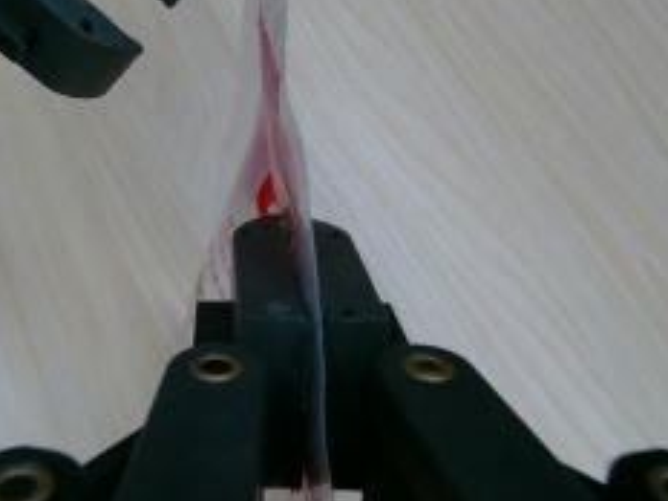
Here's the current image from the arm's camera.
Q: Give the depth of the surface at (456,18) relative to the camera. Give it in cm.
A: around 38.6 cm
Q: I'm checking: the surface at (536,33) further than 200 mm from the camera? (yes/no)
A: yes
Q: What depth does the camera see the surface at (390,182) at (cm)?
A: around 33.6 cm
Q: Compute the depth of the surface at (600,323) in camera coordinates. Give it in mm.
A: around 332 mm
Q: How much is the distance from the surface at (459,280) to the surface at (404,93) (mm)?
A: around 111 mm
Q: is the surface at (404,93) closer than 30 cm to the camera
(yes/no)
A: no
